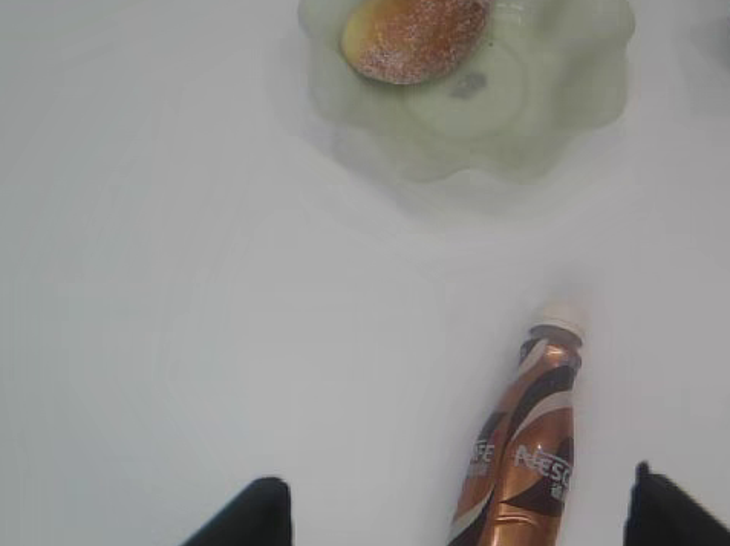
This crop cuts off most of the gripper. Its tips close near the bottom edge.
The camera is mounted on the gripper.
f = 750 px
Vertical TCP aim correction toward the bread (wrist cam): up
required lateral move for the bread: left
